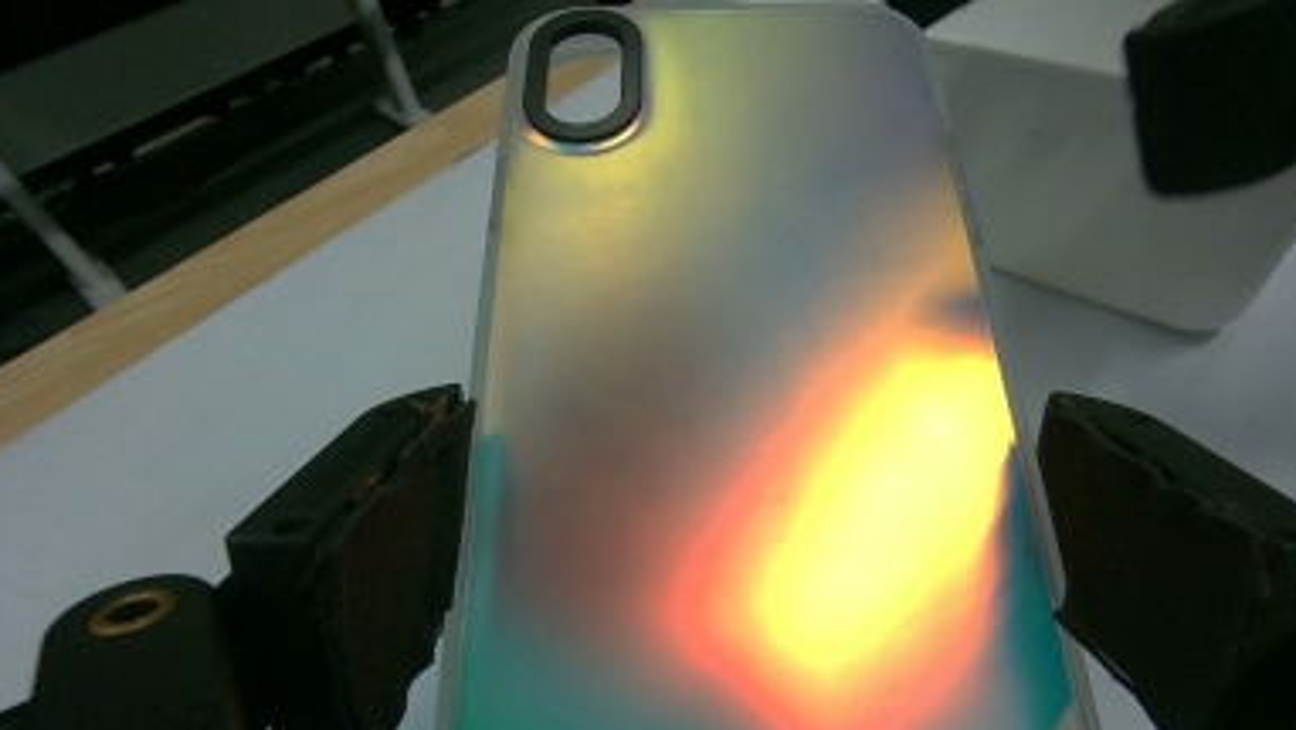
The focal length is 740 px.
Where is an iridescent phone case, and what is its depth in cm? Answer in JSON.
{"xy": [744, 422], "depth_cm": 8.4}
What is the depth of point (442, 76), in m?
1.931
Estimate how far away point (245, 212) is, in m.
1.598
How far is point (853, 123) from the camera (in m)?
0.105
